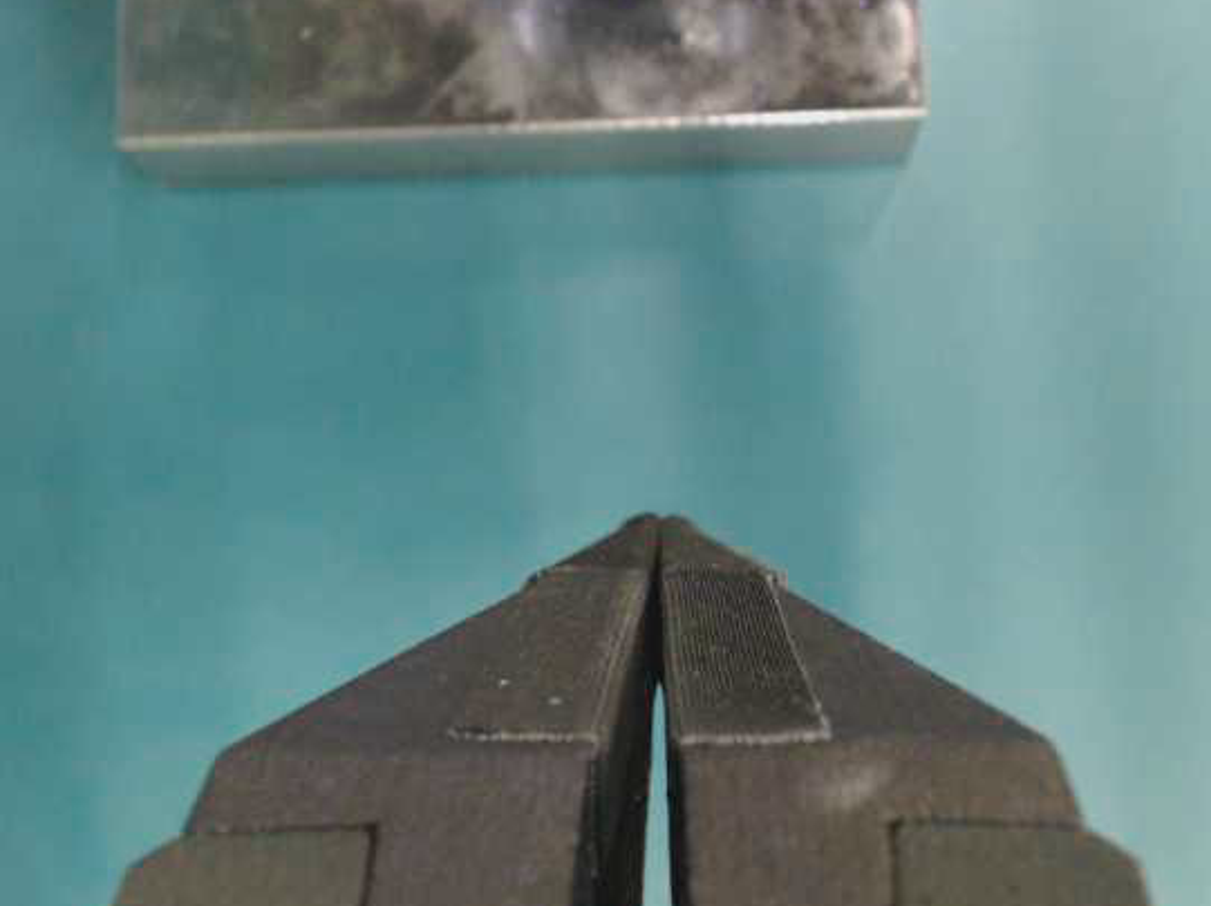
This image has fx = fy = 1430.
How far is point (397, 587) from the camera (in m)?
0.27
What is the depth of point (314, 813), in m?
0.08
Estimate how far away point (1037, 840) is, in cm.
8.0
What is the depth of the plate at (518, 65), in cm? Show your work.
Physical size ≈ 14.8 cm
Edge pixels: (117, 76), (925, 76)
Size in the image = 925 - 117 = 808 px
Distance from the camera = focal length · physical size / size in the image = 1430 · 14.8 / 808 = 26.2 cm
